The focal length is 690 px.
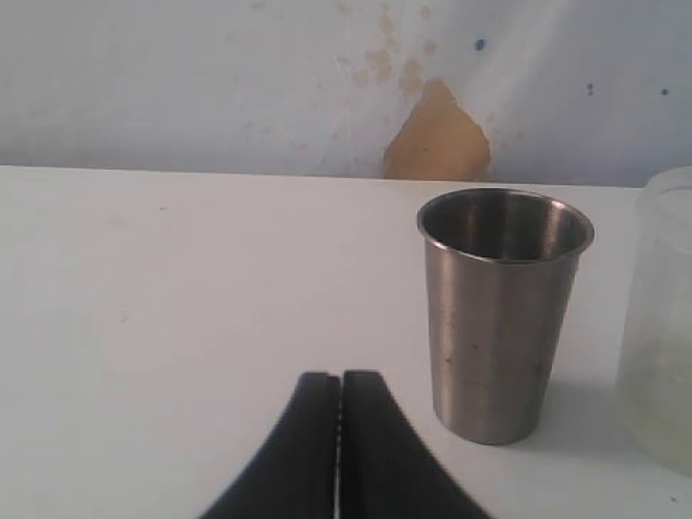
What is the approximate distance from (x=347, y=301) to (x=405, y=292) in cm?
4.8

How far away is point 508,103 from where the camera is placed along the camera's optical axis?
0.720 m

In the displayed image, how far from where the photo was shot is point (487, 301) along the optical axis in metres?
0.337

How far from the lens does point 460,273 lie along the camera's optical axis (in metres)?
0.336

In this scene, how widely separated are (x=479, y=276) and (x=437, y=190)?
15.62 inches

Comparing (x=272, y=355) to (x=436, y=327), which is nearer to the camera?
(x=436, y=327)

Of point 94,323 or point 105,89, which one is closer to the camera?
point 94,323

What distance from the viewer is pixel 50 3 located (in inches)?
27.50

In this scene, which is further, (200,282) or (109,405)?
(200,282)

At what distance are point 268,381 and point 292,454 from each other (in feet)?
1.170

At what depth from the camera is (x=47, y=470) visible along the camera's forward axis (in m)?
0.373

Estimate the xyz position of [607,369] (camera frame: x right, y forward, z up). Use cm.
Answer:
(16.6, 45.5, -7.0)

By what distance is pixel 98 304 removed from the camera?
515 millimetres

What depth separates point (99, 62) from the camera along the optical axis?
2.381ft

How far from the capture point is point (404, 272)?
1.846ft

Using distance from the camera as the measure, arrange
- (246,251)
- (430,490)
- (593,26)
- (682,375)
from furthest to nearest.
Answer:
1. (593,26)
2. (246,251)
3. (682,375)
4. (430,490)

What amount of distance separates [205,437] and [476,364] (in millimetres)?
155

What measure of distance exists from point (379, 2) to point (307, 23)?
0.075m

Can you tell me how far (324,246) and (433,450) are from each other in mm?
250

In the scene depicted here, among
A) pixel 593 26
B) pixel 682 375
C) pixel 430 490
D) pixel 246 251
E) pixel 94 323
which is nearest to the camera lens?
pixel 430 490

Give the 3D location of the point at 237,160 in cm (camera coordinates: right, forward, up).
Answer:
(-12.2, 77.1, 11.1)

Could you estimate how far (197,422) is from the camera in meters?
0.406

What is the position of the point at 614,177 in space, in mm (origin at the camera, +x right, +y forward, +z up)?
(287, 753, 88)
